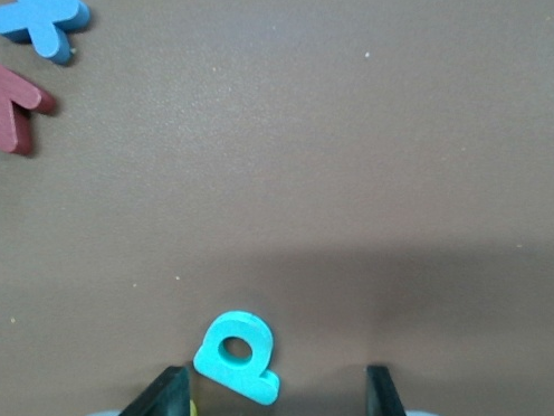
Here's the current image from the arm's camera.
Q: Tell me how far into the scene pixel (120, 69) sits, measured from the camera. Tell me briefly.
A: I'd say 156 mm.
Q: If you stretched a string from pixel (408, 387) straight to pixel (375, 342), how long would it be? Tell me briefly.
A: approx 21 mm
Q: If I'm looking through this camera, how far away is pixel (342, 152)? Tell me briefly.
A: The camera is 150 mm from pixel (342, 152).
